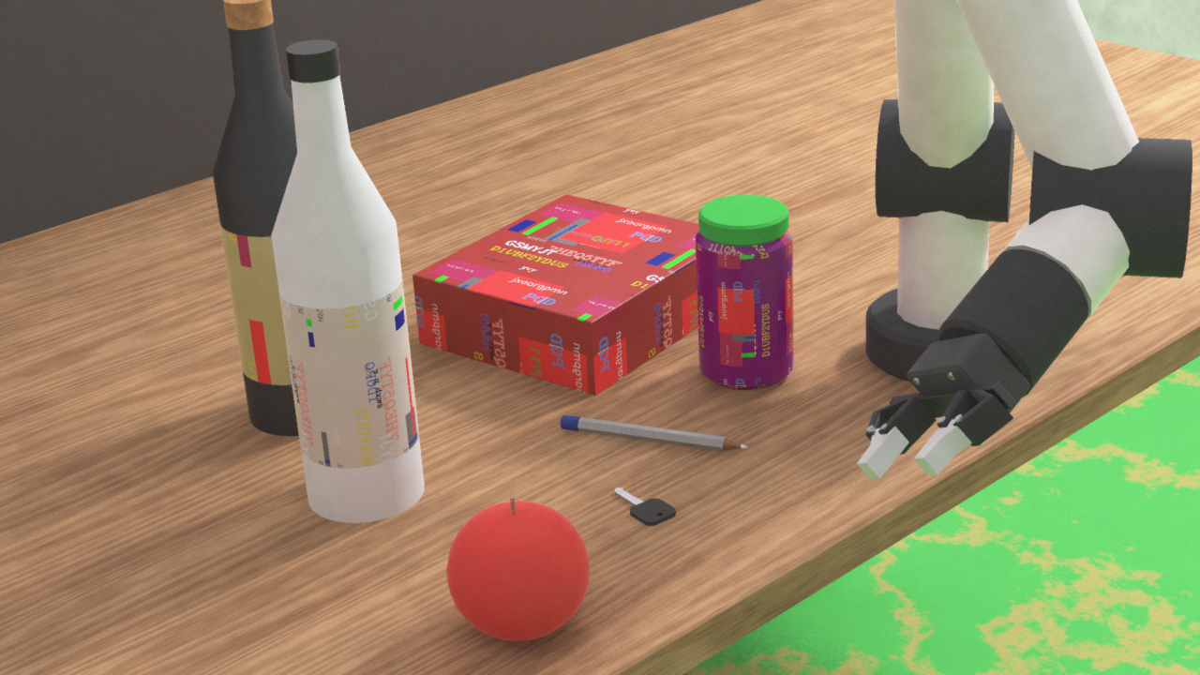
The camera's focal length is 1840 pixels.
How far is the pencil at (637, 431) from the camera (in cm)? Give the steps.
Actual size ~ 13.1 cm
Endpoints: (560, 421), (746, 447)
Size in the image = sqrt((746 - 560)**2 + (447 - 421)**2) = 188 px
Distance = focal length * actual size / size in the image = 1840 * 13.1 / 188 = 128.2 cm
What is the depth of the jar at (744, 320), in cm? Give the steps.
Actual size ~ 13.7 cm
Endpoints: (743, 195), (745, 389)
Size in the image = sqrt((745 - 743)**2 + (389 - 195)**2) = 194 px
Distance = focal length * actual size / size in the image = 1840 * 13.7 / 194 = 129.9 cm
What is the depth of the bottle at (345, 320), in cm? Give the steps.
Actual size ~ 30.6 cm
Endpoints: (307, 40), (373, 520)
Size in the image = sqrt((373 - 307)**2 + (520 - 40)**2) = 485 px
Distance = focal length * actual size / size in the image = 1840 * 30.6 / 485 = 116.1 cm
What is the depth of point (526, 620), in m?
1.010
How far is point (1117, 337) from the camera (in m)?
1.355
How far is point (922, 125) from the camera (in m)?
1.218
